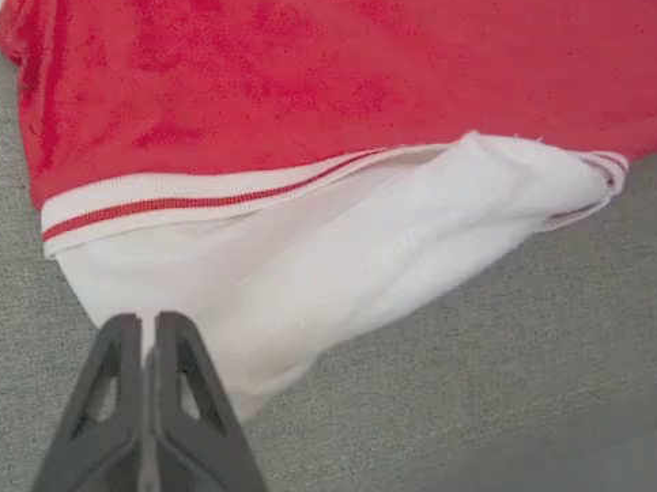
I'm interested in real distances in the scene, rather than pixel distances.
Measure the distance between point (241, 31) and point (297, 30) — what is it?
0.022 m

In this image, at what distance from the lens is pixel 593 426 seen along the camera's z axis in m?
0.324

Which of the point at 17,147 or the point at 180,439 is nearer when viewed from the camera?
the point at 180,439

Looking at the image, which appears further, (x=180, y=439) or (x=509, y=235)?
(x=509, y=235)

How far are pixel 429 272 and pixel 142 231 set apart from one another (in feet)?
0.280

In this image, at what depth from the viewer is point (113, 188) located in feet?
0.651

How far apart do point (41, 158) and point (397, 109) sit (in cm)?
13.5

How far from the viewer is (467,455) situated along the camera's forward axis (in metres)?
0.282

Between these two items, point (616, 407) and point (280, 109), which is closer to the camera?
point (280, 109)

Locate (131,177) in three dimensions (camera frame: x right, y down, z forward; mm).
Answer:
(-61, -22, 202)

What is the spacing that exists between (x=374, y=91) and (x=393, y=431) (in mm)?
128

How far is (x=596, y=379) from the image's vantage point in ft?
1.055

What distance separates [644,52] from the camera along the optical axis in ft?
1.153

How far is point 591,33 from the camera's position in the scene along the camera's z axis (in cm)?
34.2

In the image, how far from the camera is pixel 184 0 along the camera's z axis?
0.238 metres

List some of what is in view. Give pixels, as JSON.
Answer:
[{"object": "white sleeve", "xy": [340, 268]}]

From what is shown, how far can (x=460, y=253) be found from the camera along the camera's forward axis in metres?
0.160

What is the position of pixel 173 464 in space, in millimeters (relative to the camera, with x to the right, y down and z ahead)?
(-18, 26, 75)
